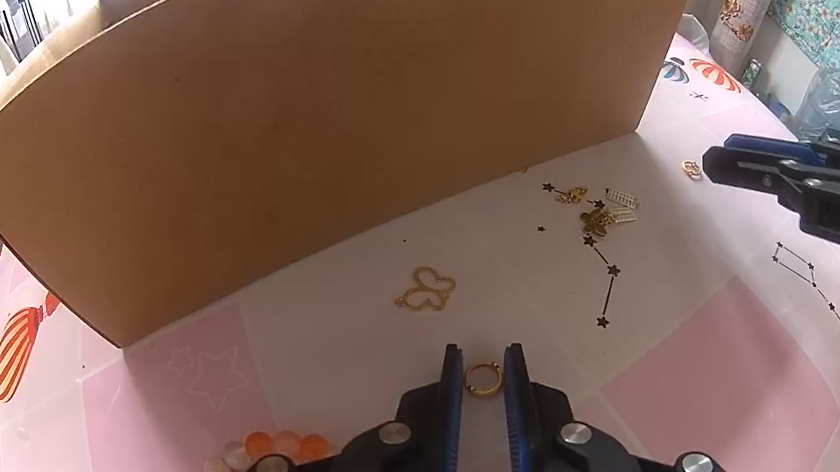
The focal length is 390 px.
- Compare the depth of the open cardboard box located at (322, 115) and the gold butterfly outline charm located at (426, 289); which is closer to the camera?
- The open cardboard box.
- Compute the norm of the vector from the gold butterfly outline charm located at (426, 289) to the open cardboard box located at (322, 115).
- 7 centimetres.
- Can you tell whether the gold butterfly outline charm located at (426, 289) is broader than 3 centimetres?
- No.
